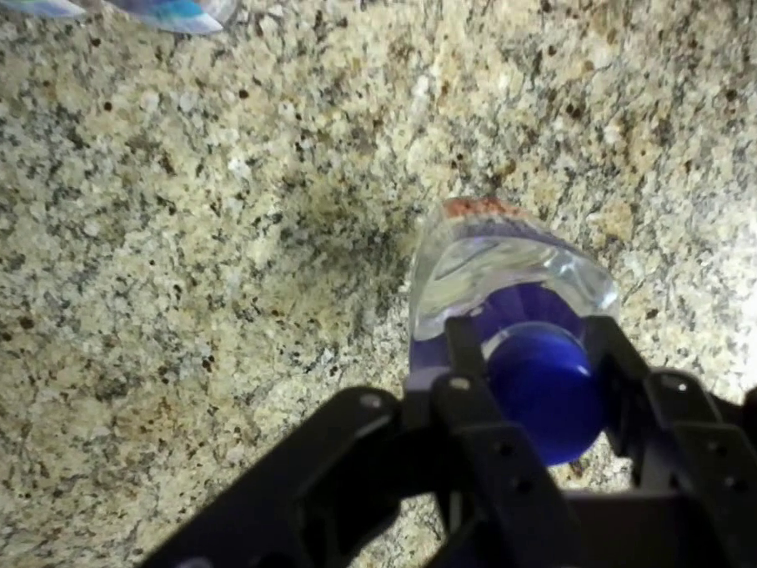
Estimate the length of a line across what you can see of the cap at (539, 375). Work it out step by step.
Real span: about 3.3 cm
Endpoints: (508, 336), (592, 442)
Apparent span = sqrt((592 - 508)^2 + (442 - 336)^2) = 135 px
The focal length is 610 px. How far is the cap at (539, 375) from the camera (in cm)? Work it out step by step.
Distance = focal length * real span / apparent span = 610 * 3.3 / 135 = 14.9 cm
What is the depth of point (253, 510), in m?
0.090
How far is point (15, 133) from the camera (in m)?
0.340
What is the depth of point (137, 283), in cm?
36.0
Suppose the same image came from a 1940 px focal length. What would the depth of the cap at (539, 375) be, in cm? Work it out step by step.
Distance = focal length * real span / apparent span = 1940 * 3.3 / 135 = 47.4 cm
